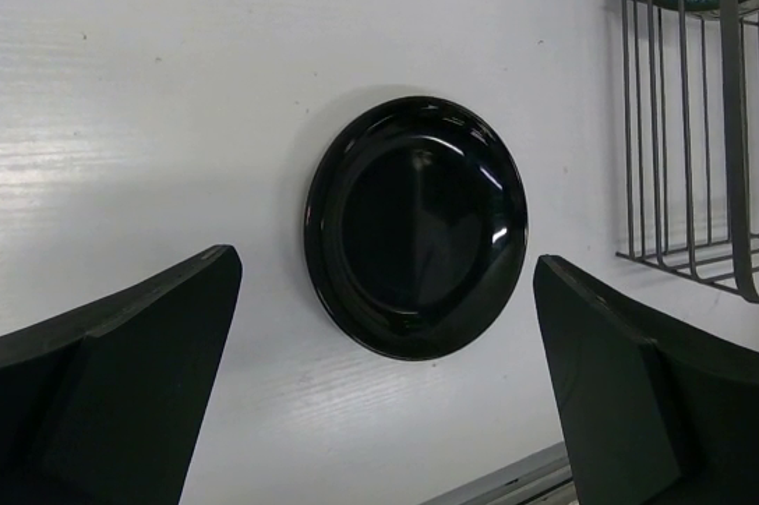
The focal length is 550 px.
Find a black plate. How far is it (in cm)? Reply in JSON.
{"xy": [416, 219], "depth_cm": 32.1}
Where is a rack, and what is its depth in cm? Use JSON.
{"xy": [738, 202], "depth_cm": 31.5}
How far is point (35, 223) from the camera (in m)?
0.228
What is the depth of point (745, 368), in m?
0.071
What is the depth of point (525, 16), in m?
0.374
